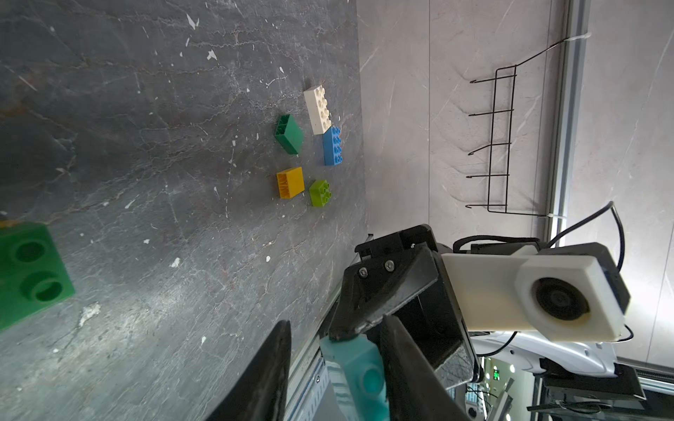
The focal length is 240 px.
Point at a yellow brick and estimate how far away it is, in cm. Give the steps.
Position in the image: (291, 179)
Edges: (288, 169), (293, 196)
Apparent span = sqrt((293 - 288)^2 + (196 - 169)^2) = 27 px
True span: about 3.3 cm
Depth = focal length * true span / apparent span = 240 * 3.3 / 27 = 29.3 cm
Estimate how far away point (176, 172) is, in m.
0.18
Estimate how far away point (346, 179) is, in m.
0.54
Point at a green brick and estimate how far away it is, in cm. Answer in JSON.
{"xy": [289, 135], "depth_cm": 29.6}
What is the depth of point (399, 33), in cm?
63.4
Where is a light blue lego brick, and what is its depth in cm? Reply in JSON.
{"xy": [331, 136], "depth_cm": 41.6}
